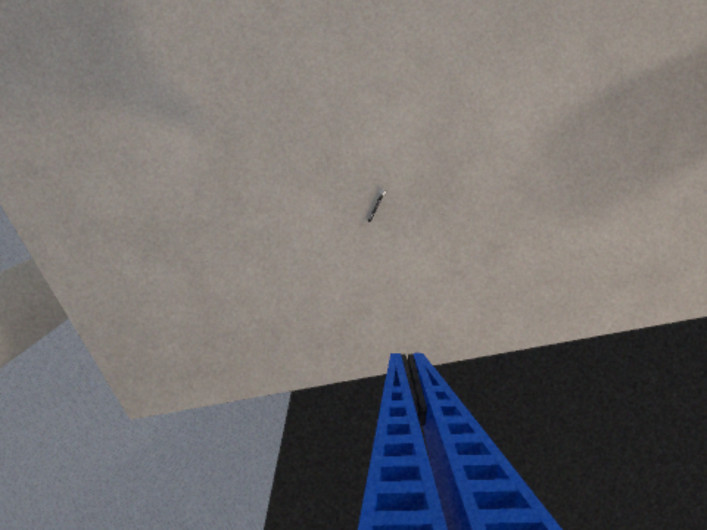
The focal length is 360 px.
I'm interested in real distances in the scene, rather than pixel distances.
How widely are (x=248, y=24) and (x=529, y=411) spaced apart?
738 millimetres

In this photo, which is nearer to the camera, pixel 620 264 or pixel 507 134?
pixel 507 134

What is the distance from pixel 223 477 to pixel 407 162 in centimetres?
167.3

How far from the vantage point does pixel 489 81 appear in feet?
0.754

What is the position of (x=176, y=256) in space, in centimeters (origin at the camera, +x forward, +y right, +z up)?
(27.1, -13.2, 0.6)

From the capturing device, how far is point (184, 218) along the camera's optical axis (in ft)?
0.853

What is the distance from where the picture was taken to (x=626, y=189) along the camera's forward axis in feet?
0.843

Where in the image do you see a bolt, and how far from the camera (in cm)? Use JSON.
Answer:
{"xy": [374, 209], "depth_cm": 25.6}

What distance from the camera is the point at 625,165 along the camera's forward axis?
0.822 ft

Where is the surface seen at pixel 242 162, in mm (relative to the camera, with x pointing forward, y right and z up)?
(246, -75, 69)

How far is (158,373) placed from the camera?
0.310 m

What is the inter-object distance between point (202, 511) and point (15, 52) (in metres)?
1.868

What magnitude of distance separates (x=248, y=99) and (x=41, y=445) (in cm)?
182.3

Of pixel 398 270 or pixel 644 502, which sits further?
pixel 644 502

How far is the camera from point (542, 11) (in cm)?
21.6

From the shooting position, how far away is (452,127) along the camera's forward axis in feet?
0.786

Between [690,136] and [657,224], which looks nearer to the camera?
[690,136]

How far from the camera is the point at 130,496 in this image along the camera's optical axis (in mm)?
1526
